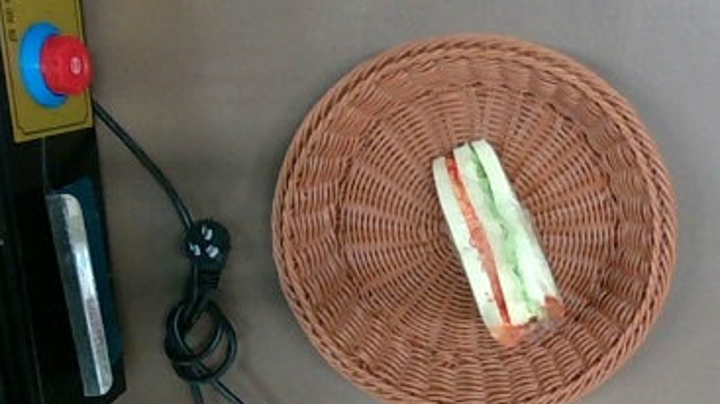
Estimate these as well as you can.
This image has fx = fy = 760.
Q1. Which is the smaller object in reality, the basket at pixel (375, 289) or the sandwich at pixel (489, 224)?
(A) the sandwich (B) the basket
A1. (A) the sandwich

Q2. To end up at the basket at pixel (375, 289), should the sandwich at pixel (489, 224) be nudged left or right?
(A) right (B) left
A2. (B) left

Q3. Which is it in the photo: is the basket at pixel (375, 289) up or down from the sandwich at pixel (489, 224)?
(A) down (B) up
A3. (A) down

